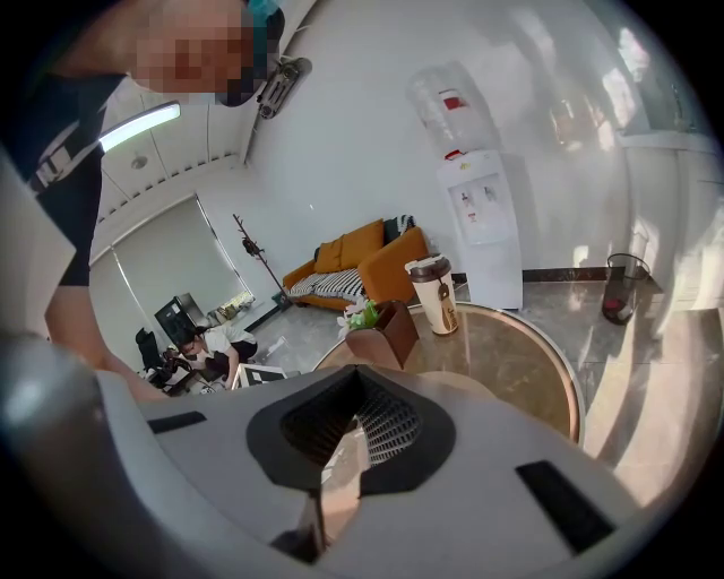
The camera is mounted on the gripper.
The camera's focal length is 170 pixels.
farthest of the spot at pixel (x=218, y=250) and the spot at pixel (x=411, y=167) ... The spot at pixel (x=218, y=250)
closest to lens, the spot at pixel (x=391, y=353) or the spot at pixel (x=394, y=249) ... The spot at pixel (x=391, y=353)
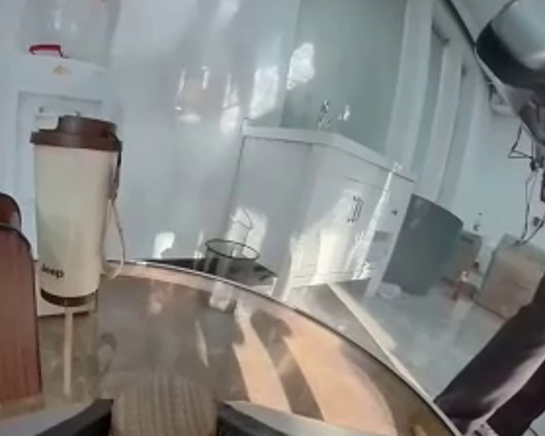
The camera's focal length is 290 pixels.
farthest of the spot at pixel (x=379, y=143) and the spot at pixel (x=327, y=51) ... The spot at pixel (x=379, y=143)
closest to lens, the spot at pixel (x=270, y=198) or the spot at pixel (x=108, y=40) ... The spot at pixel (x=108, y=40)
